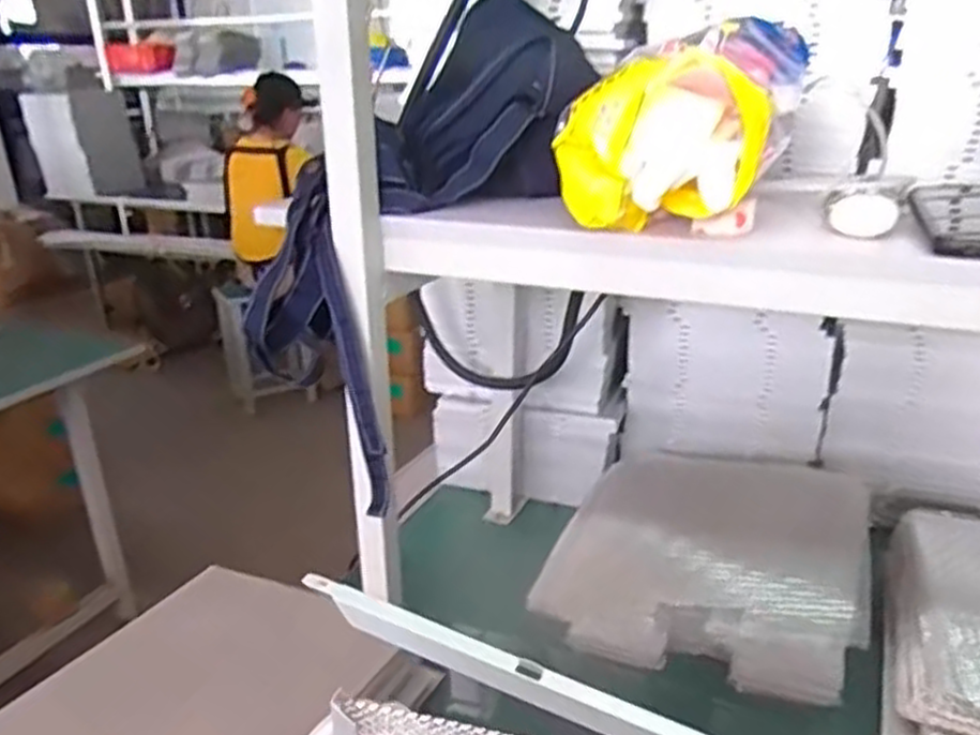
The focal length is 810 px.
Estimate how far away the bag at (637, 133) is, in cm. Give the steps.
Edges: (554, 138), (769, 138)
Physical size ≈ 15.3 cm
Size in pixels = 769 - 554 = 215 px
Distance from the camera = focal length × physical size / size in pixels = 810 × 15.3 / 215 = 57.6 cm
